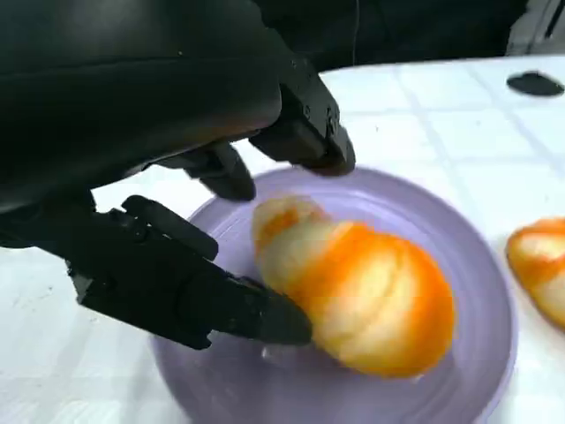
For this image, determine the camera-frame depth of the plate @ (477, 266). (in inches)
8.0 in.
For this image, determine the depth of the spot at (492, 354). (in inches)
6.5 in.
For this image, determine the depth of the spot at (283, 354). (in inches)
7.3 in.
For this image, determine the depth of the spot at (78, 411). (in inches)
6.9 in.
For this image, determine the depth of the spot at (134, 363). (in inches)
7.5 in.
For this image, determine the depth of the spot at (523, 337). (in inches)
7.4 in.
